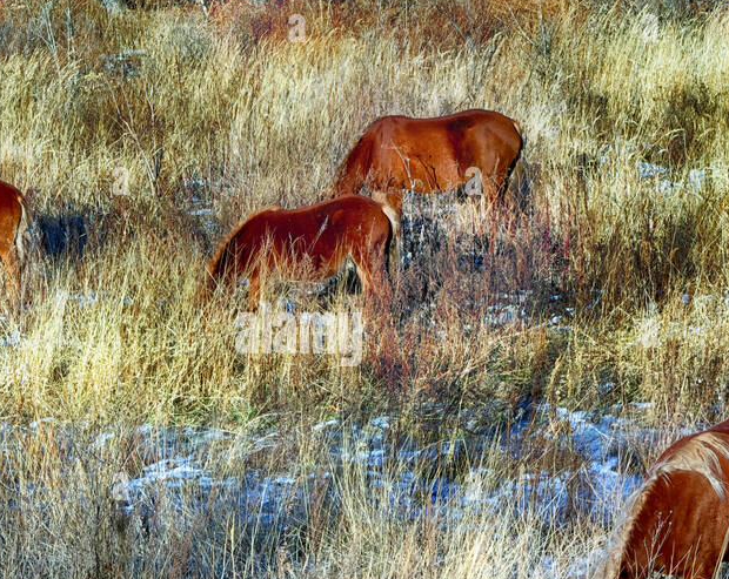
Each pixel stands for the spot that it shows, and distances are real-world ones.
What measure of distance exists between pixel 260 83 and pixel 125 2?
6348mm

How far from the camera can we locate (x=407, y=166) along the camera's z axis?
24.6 feet

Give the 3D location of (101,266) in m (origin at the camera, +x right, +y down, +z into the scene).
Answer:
(-1.50, -0.13, 7.27)

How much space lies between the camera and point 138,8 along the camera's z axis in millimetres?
15693

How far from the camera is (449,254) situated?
23.3ft

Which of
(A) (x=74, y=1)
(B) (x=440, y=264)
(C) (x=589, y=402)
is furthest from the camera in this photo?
(A) (x=74, y=1)

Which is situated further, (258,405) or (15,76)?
(15,76)

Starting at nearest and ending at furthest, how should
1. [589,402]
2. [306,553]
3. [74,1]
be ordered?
1. [306,553]
2. [589,402]
3. [74,1]

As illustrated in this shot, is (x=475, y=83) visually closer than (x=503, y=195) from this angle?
No

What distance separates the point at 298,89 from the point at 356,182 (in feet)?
9.92

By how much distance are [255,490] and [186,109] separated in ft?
18.7

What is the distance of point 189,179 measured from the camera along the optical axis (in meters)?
9.15

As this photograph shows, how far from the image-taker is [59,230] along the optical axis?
823 centimetres

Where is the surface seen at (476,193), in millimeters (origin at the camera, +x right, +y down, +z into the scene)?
(692, -592, 8082)

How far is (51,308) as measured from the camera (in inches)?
261

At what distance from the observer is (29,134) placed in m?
9.46

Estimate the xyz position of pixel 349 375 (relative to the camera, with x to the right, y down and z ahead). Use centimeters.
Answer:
(-7, 40, 600)

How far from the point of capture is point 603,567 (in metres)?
3.42

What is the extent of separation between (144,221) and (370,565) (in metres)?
4.61

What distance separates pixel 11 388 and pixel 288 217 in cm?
156

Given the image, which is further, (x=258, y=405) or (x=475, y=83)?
(x=475, y=83)

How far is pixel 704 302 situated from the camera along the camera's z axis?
649 centimetres

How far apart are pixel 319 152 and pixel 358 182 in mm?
1580
